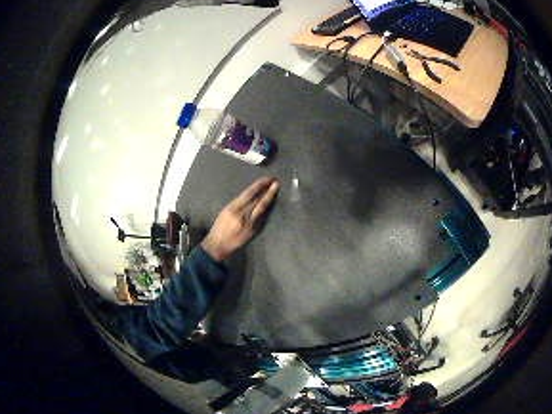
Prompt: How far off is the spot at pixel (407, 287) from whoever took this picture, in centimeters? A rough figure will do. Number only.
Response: 13

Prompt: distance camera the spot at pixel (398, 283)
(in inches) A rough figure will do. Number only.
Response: 5

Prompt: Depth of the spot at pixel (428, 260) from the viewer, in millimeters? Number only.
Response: 113

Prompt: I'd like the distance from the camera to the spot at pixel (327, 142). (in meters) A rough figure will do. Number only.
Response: 0.22

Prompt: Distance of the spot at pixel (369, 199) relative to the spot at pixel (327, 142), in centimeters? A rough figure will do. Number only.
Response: 12

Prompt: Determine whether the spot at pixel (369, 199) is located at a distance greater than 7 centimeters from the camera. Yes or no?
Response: Yes

